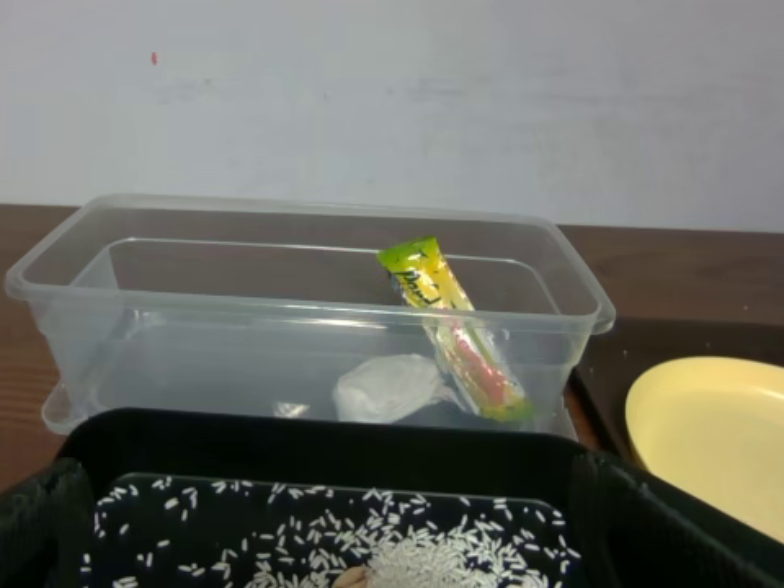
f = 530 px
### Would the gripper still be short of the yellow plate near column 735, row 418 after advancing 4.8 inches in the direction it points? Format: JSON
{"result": true}

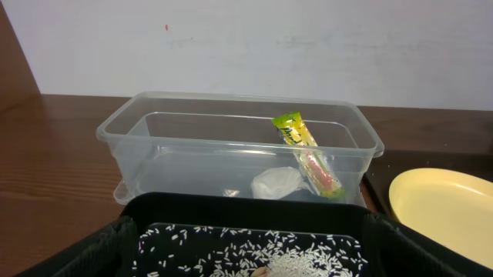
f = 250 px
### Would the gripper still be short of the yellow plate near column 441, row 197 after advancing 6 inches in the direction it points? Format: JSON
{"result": true}

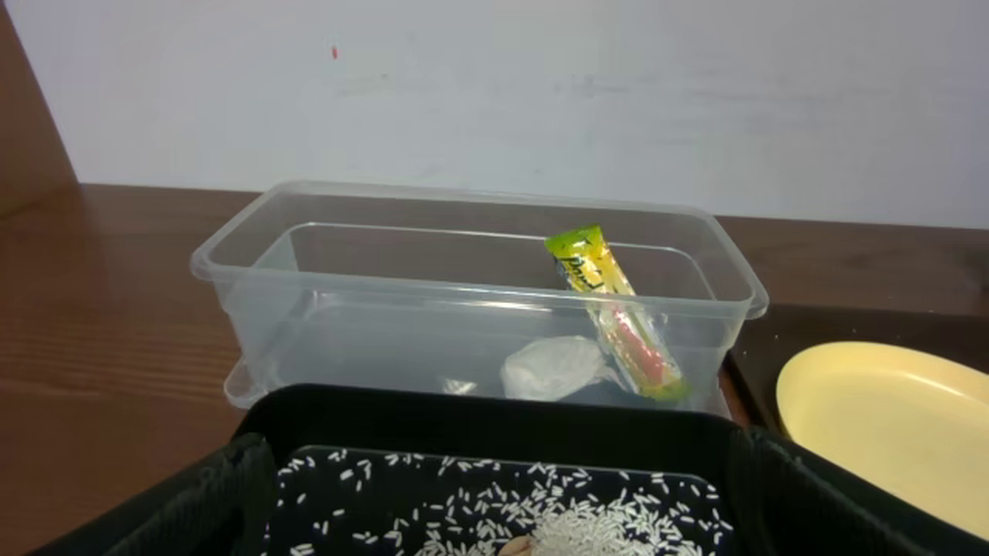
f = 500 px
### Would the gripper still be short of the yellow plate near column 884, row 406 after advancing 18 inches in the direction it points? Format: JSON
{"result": false}

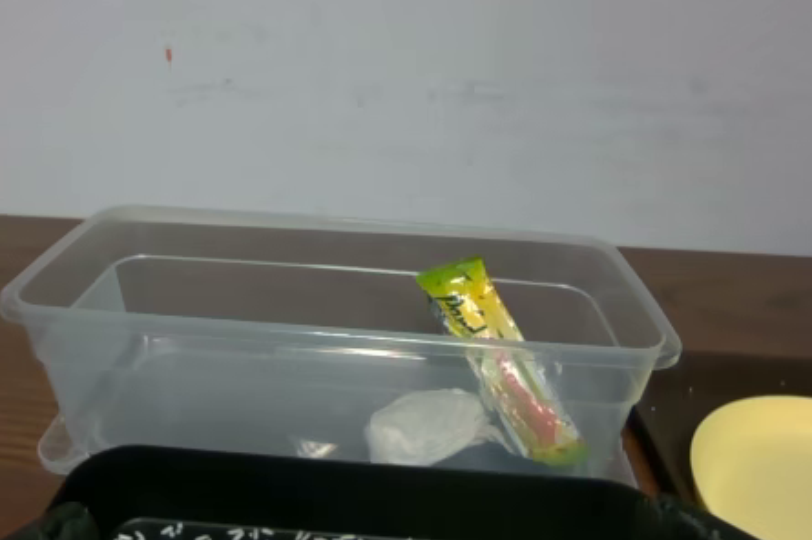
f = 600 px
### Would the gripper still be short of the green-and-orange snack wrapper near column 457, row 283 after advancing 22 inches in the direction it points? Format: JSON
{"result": false}

